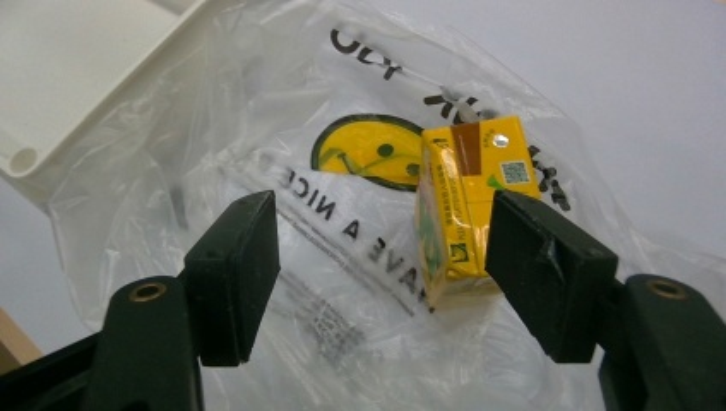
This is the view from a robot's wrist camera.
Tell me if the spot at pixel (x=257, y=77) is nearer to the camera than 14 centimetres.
no
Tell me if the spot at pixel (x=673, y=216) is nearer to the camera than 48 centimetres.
yes
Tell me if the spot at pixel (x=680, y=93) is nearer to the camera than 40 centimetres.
yes
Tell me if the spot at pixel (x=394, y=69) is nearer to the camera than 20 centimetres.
no
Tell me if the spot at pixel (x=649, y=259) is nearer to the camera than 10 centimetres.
no
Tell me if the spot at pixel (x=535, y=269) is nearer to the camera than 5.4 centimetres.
no
